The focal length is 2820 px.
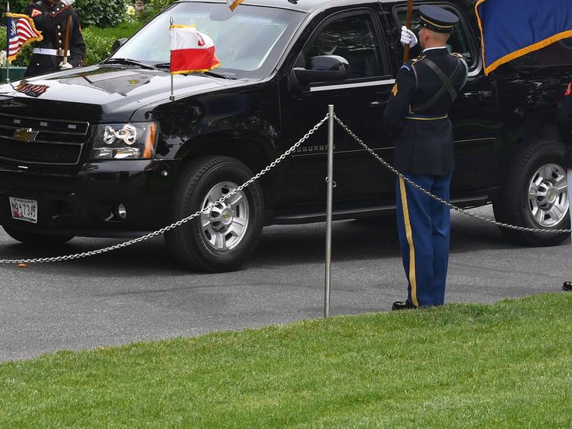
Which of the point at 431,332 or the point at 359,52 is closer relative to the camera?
the point at 431,332

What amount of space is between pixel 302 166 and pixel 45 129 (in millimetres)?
2055

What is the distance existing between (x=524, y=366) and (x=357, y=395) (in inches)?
58.2

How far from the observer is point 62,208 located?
19763 millimetres

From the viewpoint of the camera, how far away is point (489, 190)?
22.9m

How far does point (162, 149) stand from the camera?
1953 cm

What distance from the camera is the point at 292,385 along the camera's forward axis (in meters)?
13.5

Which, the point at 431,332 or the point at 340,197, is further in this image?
the point at 340,197

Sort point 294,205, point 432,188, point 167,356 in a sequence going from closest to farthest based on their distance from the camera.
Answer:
1. point 167,356
2. point 432,188
3. point 294,205

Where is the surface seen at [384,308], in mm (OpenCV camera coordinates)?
(637, 612, 18388)

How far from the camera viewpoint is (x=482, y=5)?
19123mm

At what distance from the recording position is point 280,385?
13.5m

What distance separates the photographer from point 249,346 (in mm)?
15249

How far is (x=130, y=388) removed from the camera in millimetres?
13399

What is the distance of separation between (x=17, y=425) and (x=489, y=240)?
12332 mm

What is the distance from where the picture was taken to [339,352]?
589 inches

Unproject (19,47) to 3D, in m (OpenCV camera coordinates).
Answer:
(-2.46, -1.55, 26.04)

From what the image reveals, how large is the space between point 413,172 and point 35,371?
14.0ft

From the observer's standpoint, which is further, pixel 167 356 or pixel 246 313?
pixel 246 313

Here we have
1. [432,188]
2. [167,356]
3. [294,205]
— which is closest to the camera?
[167,356]

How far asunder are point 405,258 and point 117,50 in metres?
5.97

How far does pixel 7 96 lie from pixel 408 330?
534 centimetres

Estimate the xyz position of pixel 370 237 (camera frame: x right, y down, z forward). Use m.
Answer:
(0.73, 0.19, 24.31)
